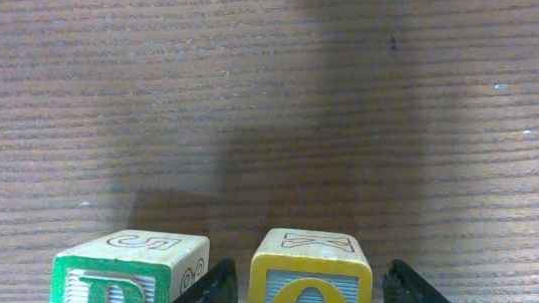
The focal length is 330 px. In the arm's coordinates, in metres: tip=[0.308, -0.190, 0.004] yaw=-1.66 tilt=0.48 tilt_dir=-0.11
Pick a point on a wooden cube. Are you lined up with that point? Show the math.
Wooden cube: at (311, 278)
Where the gripper would land: (305, 279)
Gap right in the picture ~ 0.001 m
Gap up in the picture ~ 0.007 m
Picture right, in the arm's axes = (cos(yaw), sin(yaw)) = (cos(-1.66), sin(-1.66)) = (-0.089, -0.996)
Picture up, in the arm's axes = (-sin(yaw), cos(yaw)) = (0.996, -0.089)
Move = gap right * picture right + gap up * picture up = 0.001 * (-0.089, -0.996) + 0.007 * (0.996, -0.089) = (0.007, -0.002) m
Target = tip + move = (0.308, -0.190) + (0.007, -0.002) = (0.315, -0.192) m
Length of the move = sqrt(0.007**2 + (-0.002)**2) = 0.007 m
Lined up (within 0.02 m)? 0.007 < 0.02, so yes
